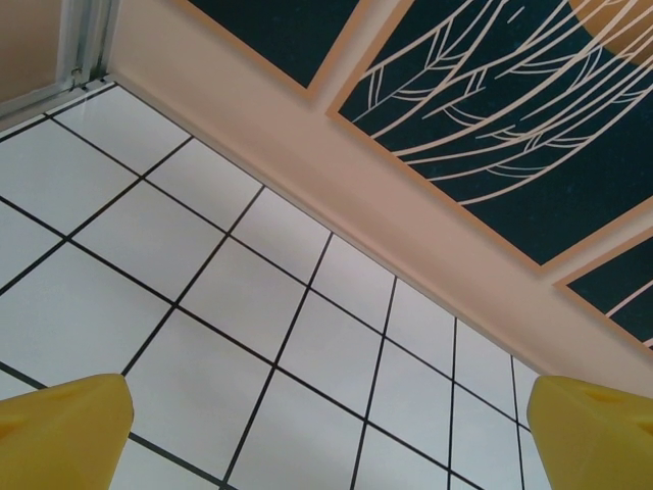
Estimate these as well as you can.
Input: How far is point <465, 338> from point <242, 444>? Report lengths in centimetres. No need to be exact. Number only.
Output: 33
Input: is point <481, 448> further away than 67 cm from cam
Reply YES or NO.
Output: NO
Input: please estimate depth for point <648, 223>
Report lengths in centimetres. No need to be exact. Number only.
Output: 42
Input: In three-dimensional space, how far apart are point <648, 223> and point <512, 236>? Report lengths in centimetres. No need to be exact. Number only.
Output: 13
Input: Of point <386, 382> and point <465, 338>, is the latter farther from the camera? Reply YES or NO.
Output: YES
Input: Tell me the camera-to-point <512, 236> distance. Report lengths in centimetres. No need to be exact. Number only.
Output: 48
